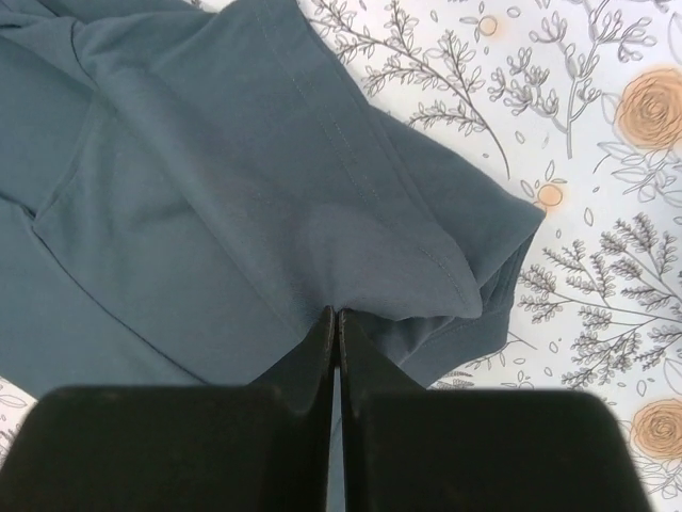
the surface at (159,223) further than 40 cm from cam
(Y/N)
N
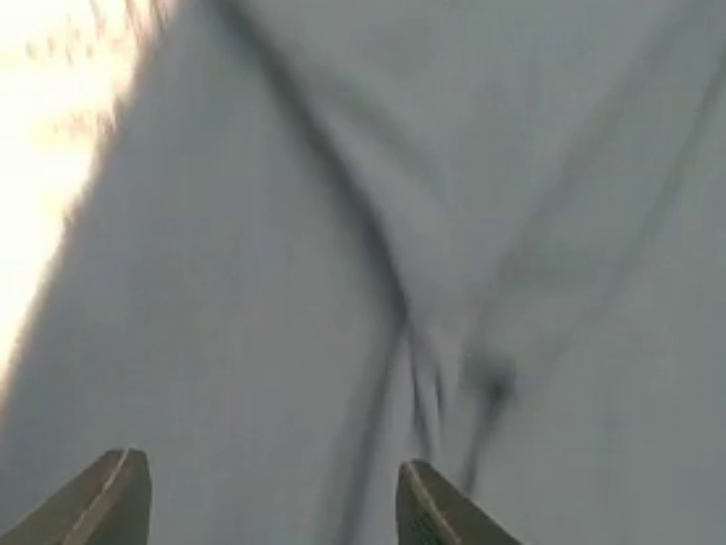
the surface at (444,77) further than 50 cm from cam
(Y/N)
N
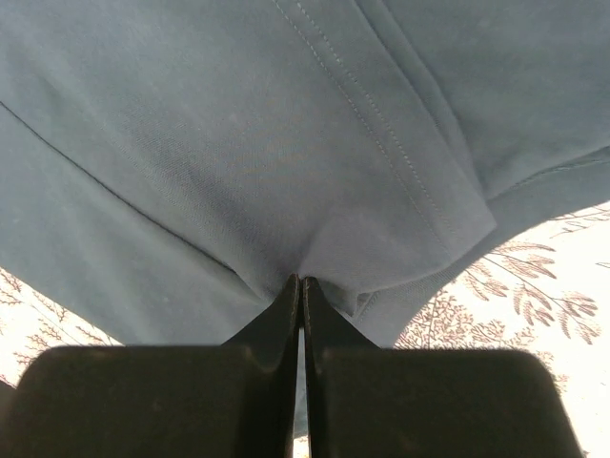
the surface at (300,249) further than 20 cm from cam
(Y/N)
N
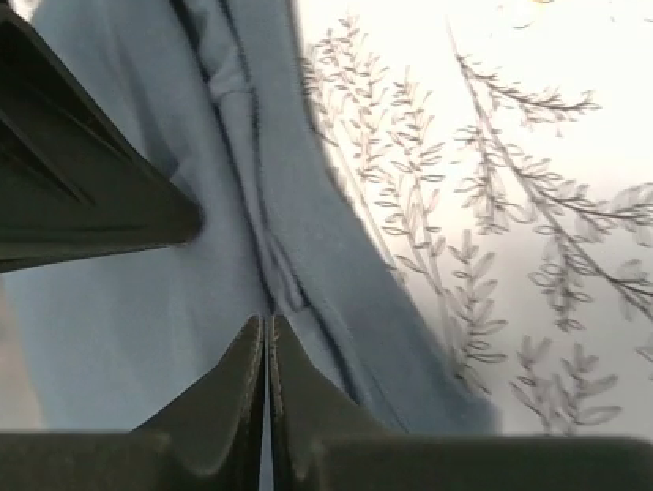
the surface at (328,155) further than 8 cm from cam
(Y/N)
Y
